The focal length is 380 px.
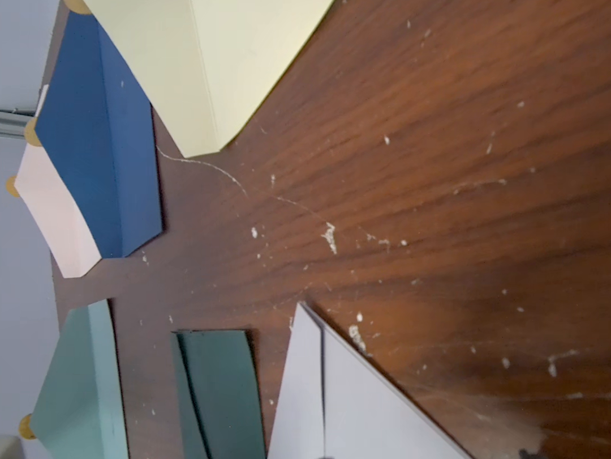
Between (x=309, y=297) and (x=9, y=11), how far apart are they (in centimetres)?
68.5

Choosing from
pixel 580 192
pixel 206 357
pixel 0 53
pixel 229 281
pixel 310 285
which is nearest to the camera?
pixel 580 192

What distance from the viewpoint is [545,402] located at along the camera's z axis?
8.1 centimetres

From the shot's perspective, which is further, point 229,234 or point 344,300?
point 229,234

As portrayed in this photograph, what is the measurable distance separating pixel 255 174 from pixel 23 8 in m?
0.604

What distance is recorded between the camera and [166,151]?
1.031 ft

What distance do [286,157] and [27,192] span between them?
0.529m

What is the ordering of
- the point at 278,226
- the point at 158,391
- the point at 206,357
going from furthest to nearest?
the point at 158,391 → the point at 206,357 → the point at 278,226

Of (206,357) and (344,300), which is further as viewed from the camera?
(206,357)

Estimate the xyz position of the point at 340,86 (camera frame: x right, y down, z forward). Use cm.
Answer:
(1.5, -5.2, 15.6)

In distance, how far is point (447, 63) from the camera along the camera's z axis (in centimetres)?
11.2

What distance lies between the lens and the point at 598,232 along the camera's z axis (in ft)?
0.242

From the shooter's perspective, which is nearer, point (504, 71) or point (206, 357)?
point (504, 71)

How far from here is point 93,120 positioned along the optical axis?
416 millimetres

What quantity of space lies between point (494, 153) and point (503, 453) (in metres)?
0.077

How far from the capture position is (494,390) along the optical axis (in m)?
0.093

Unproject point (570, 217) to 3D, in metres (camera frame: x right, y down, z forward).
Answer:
(0.064, -0.003, 0.079)

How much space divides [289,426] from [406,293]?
0.297ft

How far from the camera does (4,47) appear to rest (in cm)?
72.9

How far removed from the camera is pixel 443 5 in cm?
11.4

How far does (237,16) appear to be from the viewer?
0.709 ft

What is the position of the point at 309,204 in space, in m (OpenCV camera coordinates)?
(0.003, -0.010, 0.168)

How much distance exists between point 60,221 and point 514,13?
569 mm
